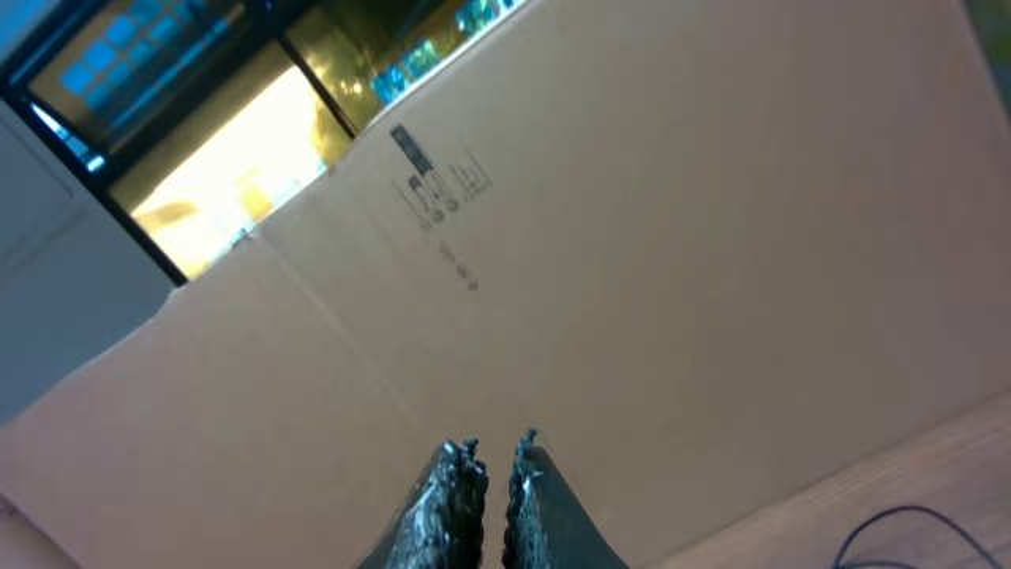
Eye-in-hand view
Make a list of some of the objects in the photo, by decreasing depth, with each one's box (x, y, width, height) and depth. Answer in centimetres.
1. window: [0, 0, 517, 283], 252.3 cm
2. large cardboard box: [0, 0, 1011, 569], 64.5 cm

